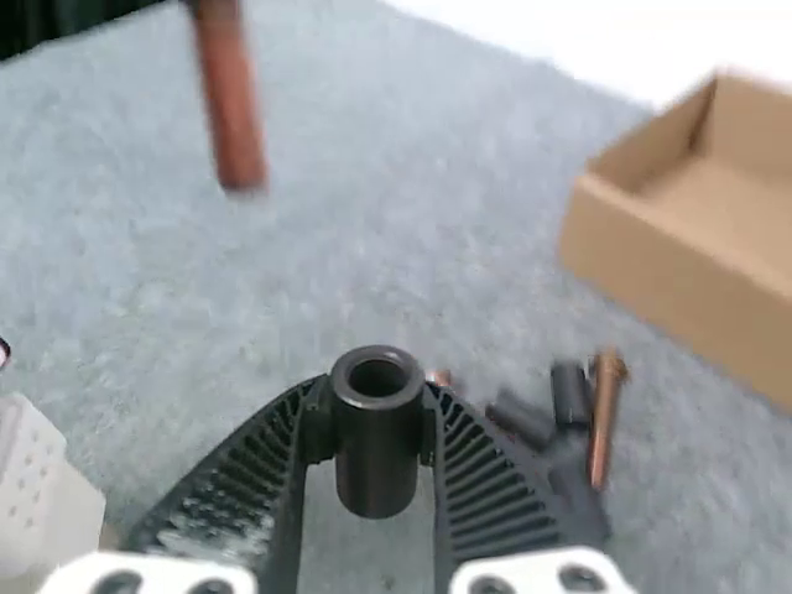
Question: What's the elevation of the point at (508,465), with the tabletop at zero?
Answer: Its height is 170 mm.

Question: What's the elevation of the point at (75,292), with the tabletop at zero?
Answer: It's 0 mm up.

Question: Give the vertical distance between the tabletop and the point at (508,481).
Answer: Its height is 172 mm.

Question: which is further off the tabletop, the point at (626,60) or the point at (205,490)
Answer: It's the point at (205,490).

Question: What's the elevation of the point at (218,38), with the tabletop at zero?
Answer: It's 226 mm up.

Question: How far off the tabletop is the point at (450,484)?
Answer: Its height is 170 mm.

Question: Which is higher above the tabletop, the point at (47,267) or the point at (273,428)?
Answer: It's the point at (273,428).

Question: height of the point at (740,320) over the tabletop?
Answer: It's 40 mm up.

